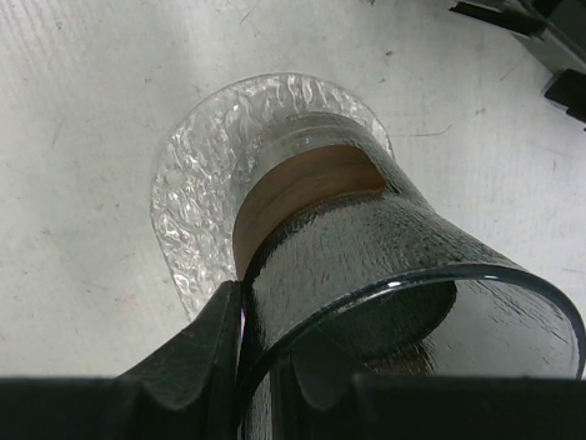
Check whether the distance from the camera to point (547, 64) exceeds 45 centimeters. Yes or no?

No

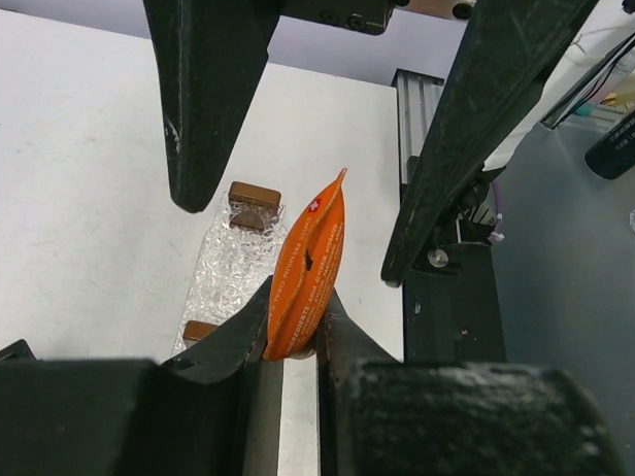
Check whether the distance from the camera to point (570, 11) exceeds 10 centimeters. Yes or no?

No

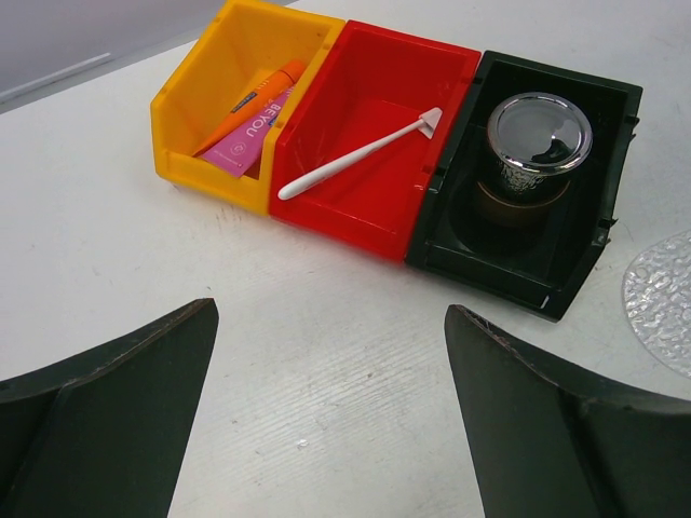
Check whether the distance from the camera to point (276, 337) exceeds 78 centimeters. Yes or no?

No

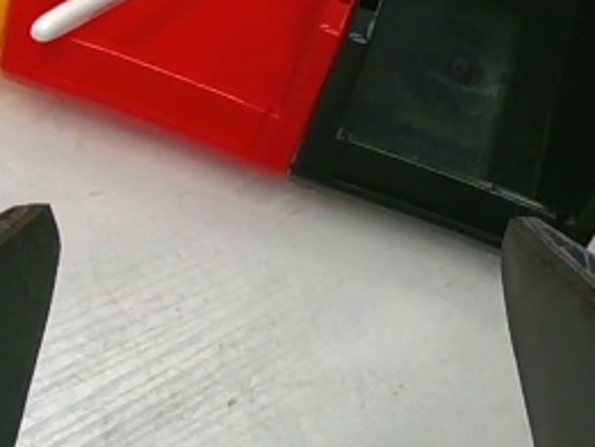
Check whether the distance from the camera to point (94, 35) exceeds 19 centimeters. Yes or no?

Yes

